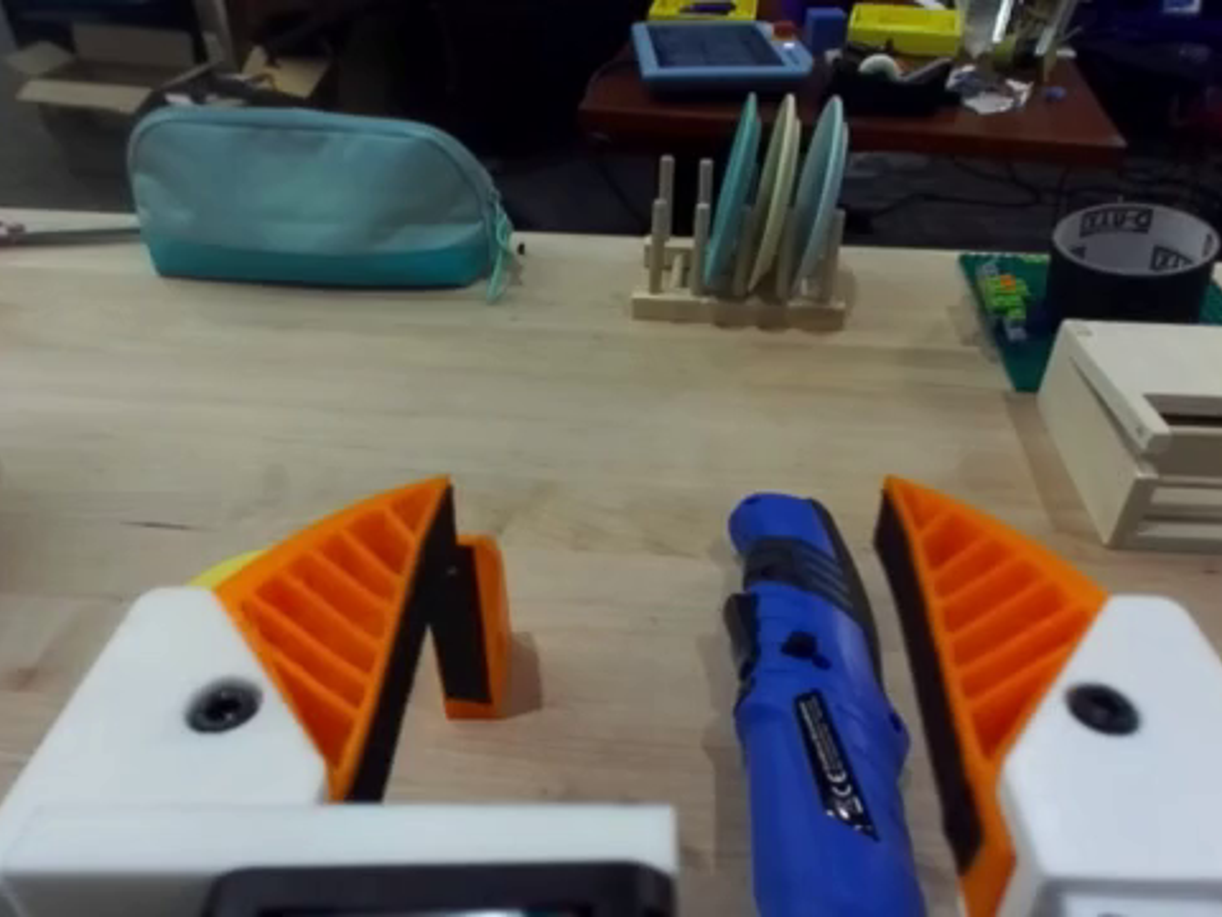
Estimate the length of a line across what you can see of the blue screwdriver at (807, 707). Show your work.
Actual size ≈ 5.1 cm
Edges: (734, 715), (888, 699)
Apparent size = √((888 − 734)² + (715 − 699)²) = 155 px
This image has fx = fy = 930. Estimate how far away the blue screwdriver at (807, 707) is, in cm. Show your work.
Depth = focal length × actual size / apparent size = 930 × 5.1 / 155 = 30.6 cm
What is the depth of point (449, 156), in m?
0.56
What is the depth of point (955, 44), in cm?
138.0
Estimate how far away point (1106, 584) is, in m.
0.40
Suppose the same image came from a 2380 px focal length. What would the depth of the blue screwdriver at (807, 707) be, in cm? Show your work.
Depth = focal length × actual size / apparent size = 2380 × 5.1 / 155 = 78.3 cm
